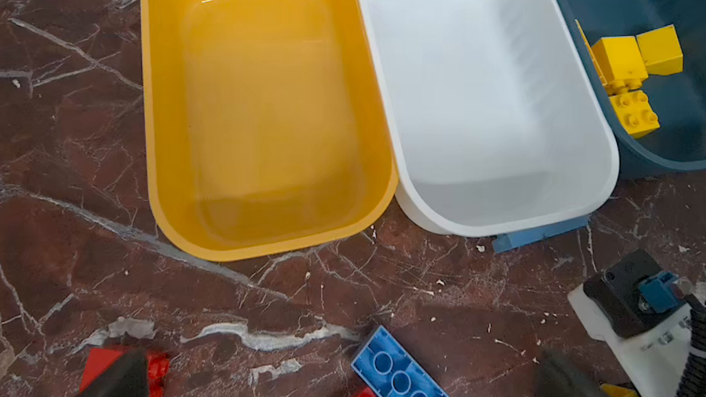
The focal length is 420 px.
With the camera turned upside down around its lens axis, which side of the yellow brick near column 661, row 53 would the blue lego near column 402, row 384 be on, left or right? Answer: Right
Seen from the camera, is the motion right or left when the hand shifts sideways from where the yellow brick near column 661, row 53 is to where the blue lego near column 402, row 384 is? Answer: Left
